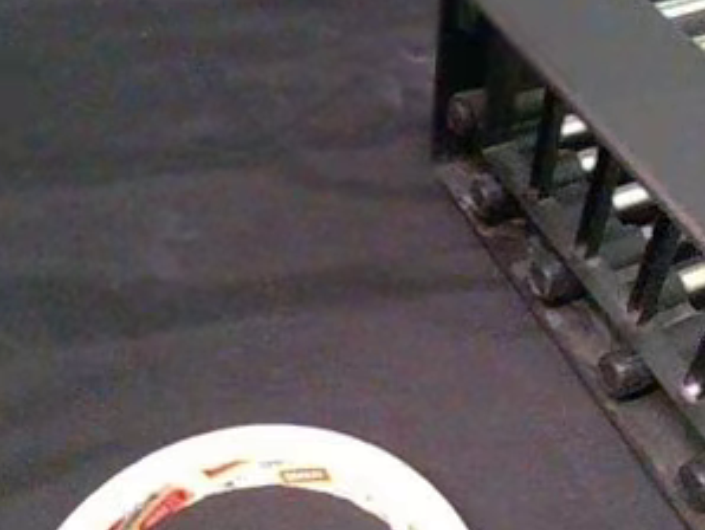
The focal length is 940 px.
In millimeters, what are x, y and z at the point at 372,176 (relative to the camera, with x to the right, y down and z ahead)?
(6, -26, 277)

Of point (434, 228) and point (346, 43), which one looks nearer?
point (434, 228)

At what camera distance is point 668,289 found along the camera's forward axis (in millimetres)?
220

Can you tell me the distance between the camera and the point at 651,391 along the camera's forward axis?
0.214 m

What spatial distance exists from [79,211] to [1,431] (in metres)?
0.073

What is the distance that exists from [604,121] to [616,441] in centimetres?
8.8

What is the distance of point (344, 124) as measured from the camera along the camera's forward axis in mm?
294

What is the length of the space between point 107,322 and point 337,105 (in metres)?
0.105

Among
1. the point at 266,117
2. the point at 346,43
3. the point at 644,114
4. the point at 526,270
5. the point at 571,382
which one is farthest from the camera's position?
the point at 346,43

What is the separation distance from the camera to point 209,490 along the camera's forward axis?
0.677ft

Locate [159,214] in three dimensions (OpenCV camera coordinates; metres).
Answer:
(-0.053, -0.014, 0.268)

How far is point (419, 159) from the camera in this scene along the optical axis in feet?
0.925

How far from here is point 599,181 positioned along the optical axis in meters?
0.209

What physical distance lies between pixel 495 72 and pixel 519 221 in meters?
0.043

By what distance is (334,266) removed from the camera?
253mm

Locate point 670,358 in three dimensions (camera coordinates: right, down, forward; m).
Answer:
(0.071, 0.021, 0.200)

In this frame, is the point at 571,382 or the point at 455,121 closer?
the point at 571,382

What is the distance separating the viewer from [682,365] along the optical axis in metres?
0.197

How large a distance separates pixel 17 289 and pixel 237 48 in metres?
0.118

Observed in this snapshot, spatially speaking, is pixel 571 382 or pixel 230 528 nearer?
pixel 230 528

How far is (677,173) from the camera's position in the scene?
14.7cm

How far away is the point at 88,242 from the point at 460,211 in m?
0.102

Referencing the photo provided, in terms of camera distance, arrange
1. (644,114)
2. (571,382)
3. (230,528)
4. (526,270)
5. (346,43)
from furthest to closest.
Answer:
(346,43)
(526,270)
(571,382)
(230,528)
(644,114)
